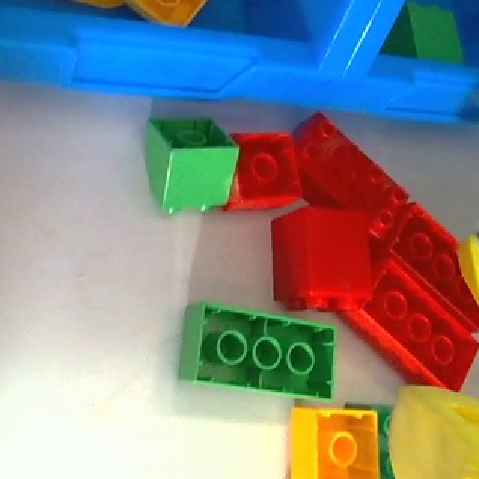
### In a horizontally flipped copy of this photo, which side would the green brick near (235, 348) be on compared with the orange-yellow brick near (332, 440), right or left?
Right.

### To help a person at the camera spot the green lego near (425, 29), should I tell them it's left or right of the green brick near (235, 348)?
Right.

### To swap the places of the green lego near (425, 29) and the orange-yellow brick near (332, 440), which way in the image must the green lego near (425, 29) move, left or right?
Left.

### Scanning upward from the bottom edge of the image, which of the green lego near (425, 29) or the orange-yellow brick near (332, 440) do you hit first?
The orange-yellow brick.

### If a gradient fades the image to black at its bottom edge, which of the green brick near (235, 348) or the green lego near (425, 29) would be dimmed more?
The green brick.

